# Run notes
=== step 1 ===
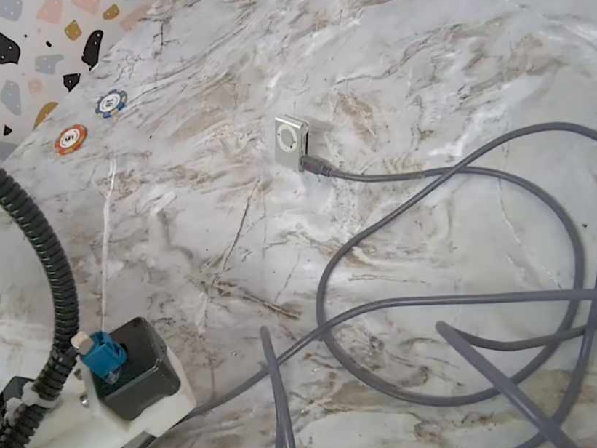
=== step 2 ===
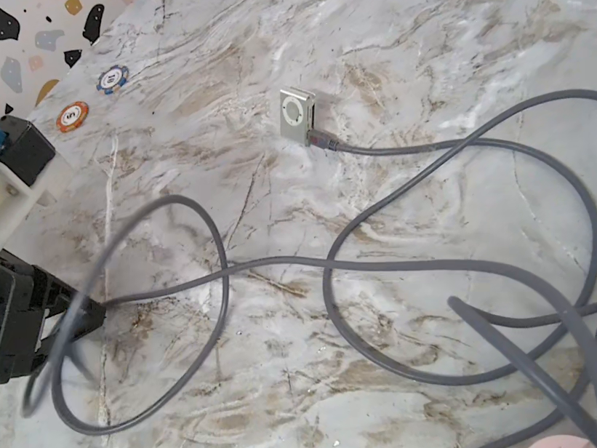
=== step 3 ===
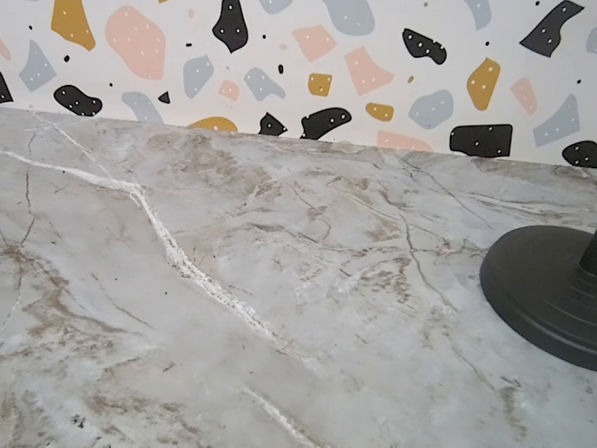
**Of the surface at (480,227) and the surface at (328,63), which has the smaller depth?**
surface at (480,227)

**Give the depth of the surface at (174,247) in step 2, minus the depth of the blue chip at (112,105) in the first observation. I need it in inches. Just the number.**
-6.4

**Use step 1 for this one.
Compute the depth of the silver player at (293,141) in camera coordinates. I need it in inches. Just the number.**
16.6

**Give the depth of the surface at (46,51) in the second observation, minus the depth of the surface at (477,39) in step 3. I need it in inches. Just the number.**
8.1

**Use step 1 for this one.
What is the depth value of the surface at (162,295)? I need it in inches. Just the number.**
15.9

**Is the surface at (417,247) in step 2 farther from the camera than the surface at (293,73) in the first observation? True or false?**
false

